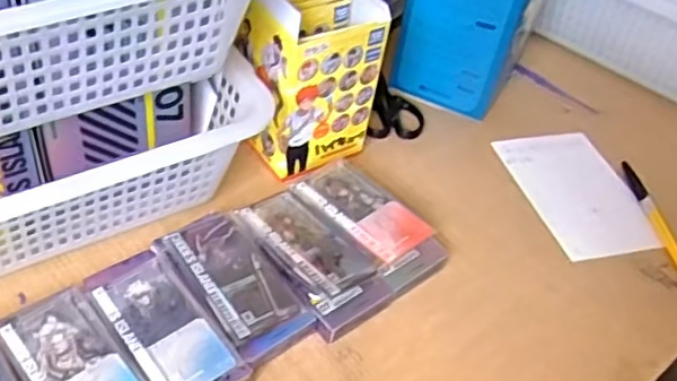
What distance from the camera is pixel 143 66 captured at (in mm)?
412

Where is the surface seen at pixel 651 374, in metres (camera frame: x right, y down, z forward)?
(0.217, 0.130, 0.499)

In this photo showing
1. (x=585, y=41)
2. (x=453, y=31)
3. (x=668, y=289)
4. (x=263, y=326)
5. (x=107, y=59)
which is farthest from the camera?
(x=585, y=41)

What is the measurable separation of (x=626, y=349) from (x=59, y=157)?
0.431 m

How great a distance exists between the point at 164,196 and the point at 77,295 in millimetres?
103

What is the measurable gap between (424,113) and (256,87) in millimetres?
221

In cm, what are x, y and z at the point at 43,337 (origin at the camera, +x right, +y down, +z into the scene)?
(-18.6, 9.3, 40.7)

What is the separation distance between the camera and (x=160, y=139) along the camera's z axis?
1.702 feet

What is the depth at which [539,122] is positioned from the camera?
70.8 cm

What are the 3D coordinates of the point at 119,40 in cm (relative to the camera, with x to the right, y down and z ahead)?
(-12.6, -8.6, 38.0)

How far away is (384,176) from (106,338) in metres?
0.293

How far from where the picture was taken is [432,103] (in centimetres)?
69.0

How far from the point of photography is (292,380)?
451 mm

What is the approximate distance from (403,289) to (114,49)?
0.269m

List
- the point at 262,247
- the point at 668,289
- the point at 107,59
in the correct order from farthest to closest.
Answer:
the point at 668,289
the point at 262,247
the point at 107,59

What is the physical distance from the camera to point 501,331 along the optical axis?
0.508 metres

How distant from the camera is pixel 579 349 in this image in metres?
0.503

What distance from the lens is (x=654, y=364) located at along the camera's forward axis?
1.652ft

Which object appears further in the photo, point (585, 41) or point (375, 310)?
point (585, 41)

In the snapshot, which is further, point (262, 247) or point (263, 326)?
point (262, 247)

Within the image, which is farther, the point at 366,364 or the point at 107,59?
the point at 366,364

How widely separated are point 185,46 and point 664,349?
0.400m

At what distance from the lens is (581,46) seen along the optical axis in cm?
77.6
